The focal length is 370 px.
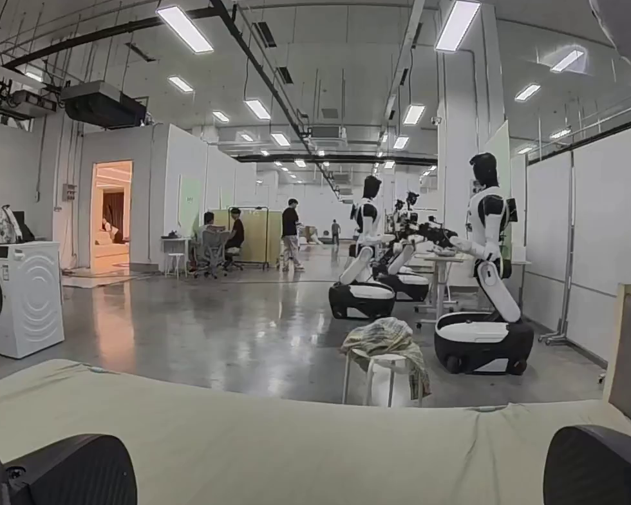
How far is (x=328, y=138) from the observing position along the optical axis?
8.76m

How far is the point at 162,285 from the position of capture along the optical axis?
19.590ft

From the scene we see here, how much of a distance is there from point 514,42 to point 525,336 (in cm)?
672.8

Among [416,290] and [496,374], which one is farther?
[416,290]

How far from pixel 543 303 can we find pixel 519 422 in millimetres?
3140

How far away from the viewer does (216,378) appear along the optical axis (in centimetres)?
236.9

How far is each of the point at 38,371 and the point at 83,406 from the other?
0.36 m

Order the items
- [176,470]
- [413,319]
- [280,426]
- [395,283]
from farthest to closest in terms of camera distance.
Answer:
[395,283], [413,319], [280,426], [176,470]

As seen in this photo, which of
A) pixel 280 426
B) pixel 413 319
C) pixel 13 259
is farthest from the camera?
pixel 413 319

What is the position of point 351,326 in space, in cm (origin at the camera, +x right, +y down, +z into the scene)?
(37.3, 78.1, 378.7)

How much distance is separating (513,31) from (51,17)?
926.0 centimetres

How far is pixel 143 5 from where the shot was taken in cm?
515.6

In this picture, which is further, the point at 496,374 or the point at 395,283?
the point at 395,283

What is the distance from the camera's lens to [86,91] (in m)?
5.50

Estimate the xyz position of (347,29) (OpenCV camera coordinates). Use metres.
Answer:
(0.612, -4.660, 6.748)

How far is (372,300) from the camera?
3.88 metres

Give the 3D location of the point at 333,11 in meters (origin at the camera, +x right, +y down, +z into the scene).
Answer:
(0.307, -4.789, 6.286)

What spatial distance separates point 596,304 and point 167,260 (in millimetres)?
7188

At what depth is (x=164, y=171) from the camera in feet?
23.36

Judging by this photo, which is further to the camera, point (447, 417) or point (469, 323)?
point (469, 323)

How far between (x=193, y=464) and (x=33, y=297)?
2.49 meters

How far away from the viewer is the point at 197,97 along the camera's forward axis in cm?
853.8

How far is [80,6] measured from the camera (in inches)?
194.75
